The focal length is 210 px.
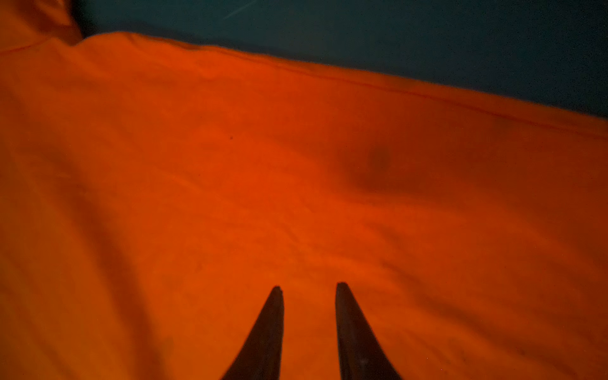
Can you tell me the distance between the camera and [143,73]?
151mm

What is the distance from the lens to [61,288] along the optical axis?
0.19 meters

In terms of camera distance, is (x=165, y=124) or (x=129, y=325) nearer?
(x=165, y=124)

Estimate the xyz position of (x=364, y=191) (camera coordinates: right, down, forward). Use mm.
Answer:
(39, 6, 136)

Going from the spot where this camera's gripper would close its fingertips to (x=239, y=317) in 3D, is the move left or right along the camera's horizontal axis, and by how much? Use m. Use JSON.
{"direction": "left", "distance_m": 0.048}

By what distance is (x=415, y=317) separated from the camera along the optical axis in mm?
139

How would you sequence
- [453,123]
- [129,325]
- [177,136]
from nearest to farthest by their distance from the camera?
[453,123], [177,136], [129,325]

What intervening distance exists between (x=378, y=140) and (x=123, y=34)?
0.19 meters

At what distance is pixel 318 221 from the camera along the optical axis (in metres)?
0.14

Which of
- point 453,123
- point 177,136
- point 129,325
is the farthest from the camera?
point 129,325

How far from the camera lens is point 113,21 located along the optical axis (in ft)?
0.49

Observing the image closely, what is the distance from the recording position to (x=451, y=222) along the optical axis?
0.13 m

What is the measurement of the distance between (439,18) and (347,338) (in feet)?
0.51

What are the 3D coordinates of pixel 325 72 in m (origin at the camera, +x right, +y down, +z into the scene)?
(0.013, -0.063, 0.131)

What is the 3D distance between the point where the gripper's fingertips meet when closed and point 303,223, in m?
0.06

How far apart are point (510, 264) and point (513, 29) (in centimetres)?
12.3

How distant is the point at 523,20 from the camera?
111 millimetres

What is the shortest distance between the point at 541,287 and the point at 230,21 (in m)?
0.24

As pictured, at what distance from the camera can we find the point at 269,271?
153 mm

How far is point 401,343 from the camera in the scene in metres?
0.14

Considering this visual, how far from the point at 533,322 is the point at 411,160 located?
0.382ft

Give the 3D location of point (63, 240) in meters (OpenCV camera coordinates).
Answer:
(-0.208, 0.048, 0.183)

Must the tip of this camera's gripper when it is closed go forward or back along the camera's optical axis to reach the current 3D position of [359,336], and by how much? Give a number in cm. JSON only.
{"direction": "back", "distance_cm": 2.8}

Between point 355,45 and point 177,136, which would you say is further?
point 177,136

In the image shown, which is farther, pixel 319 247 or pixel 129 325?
pixel 129 325

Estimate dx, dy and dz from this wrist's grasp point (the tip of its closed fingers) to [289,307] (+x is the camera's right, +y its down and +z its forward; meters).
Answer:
(-0.009, 0.035, 0.060)

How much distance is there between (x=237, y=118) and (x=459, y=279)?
0.563 feet
